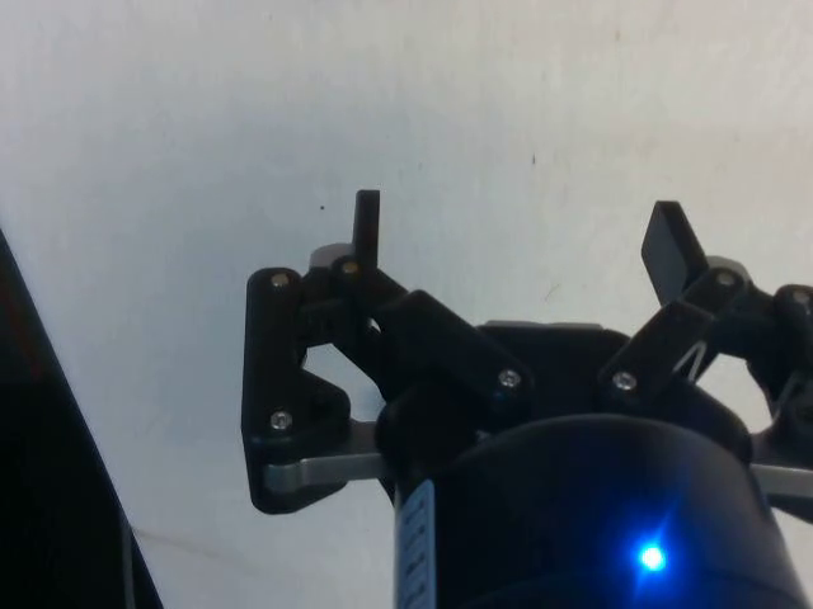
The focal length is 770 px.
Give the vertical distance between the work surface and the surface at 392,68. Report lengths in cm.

0.0

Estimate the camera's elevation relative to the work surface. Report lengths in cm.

36.9

